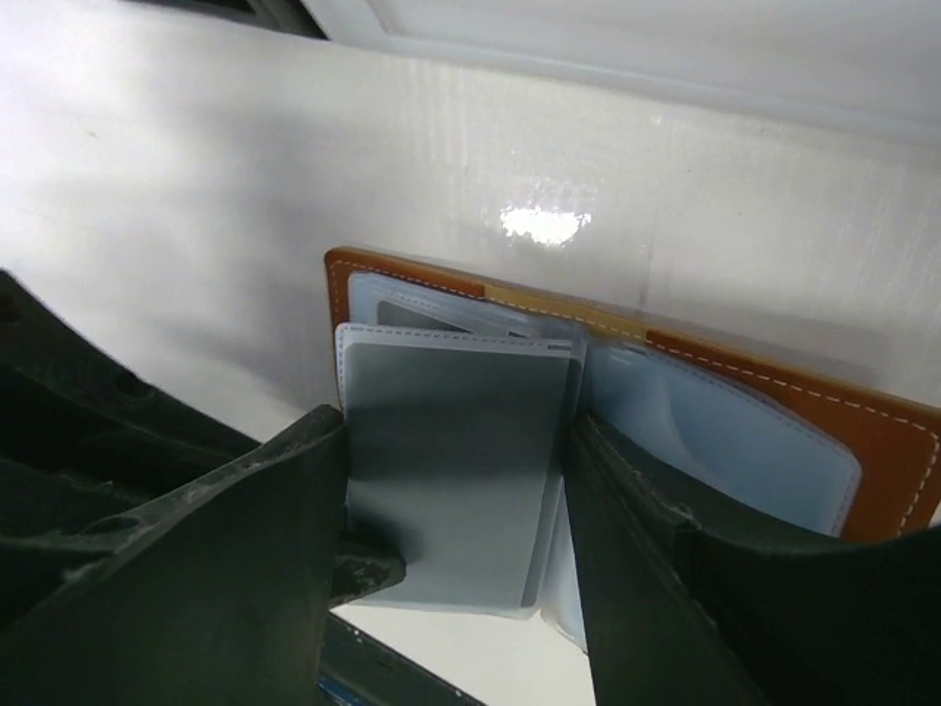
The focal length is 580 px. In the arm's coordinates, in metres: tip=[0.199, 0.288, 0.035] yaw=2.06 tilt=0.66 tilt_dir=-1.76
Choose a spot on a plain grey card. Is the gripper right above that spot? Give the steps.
Plain grey card: pixel (452, 412)
Going straight down, the gripper lands at: (457, 420)
Gap right in the picture ≈ 0.003 m
Gap up in the picture ≈ 0.008 m
Picture right, in the arm's axes = (cos(yaw), sin(yaw)) = (cos(2.06), sin(2.06)) = (-0.470, 0.883)
Picture up, in the arm's axes = (-sin(yaw), cos(yaw)) = (-0.883, -0.470)
Move = gap right × picture right + gap up × picture up = 0.003 × (-0.470, 0.883) + 0.008 × (-0.883, -0.470) = (-0.008, -0.001) m
New position = tip + move = (0.199, 0.288) + (-0.008, -0.001) = (0.191, 0.287) m
Distance to move = √((-0.008)² + (-0.001)²) = 0.008 m
Lined up (within 0.02 m)? 0.008 < 0.02, so yes
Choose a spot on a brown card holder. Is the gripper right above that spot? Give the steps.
Brown card holder: pixel (893, 434)
Going straight down, the gripper lands at: (457, 420)
Gap right in the picture ≈ 0.092 m
Gap up in the picture ≈ 0.017 m (measured parallel to the ground, though from here the point appears below the landing spot)
Picture right, in the arm's axes = (cos(yaw), sin(yaw)) = (cos(2.06), sin(2.06)) = (-0.470, 0.883)
Picture up, in the arm's axes = (-sin(yaw), cos(yaw)) = (-0.883, -0.470)
Move = gap right × picture right + gap up × picture up = 0.092 × (-0.470, 0.883) + 0.017 × (-0.883, -0.470) = (-0.058, 0.073) m
New position = tip + move = (0.199, 0.288) + (-0.058, 0.073) = (0.141, 0.361) m
Distance to move = √((-0.058)² + 0.073²) = 0.093 m
Lined up (within 0.02 m)? 0.093 ≥ 0.02, so no
